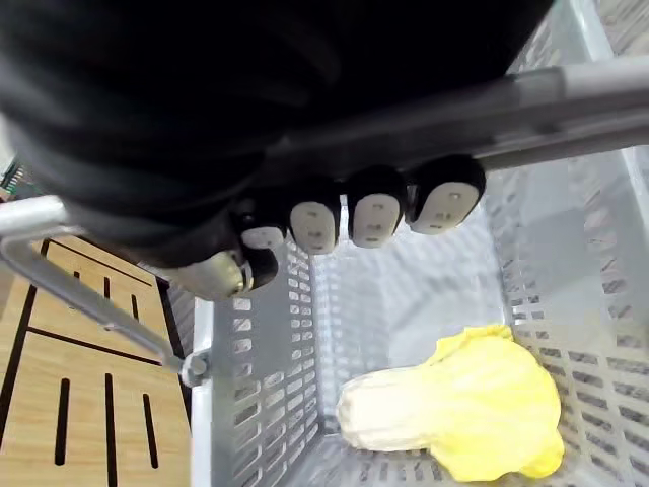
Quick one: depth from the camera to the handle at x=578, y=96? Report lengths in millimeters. 65 millimeters
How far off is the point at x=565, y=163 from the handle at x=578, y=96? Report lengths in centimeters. 14.2 centimeters
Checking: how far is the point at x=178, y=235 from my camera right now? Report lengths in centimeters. 6.4 centimeters
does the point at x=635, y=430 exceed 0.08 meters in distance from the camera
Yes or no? yes
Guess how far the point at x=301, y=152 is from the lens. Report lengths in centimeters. 7.6 centimeters
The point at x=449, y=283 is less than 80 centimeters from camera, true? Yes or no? yes
